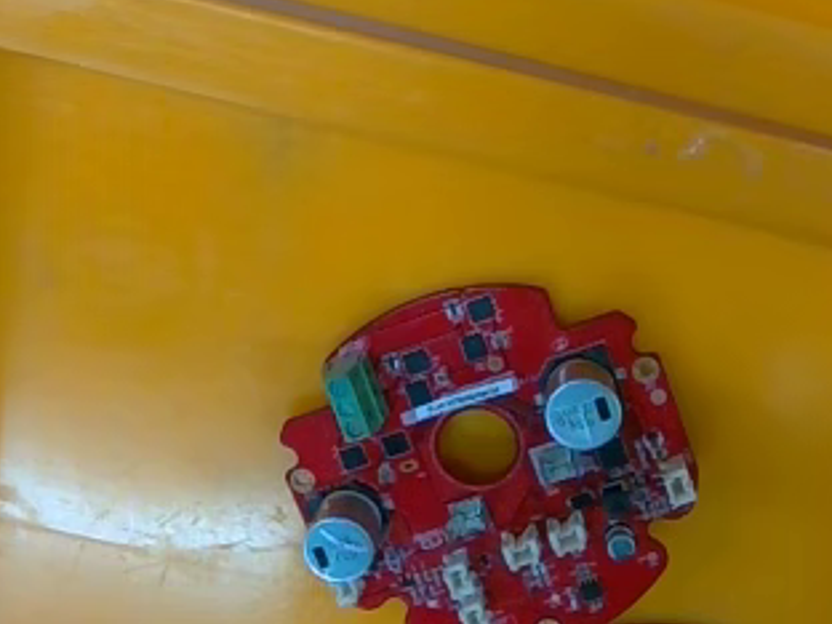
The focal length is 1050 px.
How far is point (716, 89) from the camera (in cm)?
15.3
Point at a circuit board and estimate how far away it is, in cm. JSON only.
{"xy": [596, 438], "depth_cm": 22.2}
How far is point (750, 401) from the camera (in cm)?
24.4
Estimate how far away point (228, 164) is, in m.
0.229
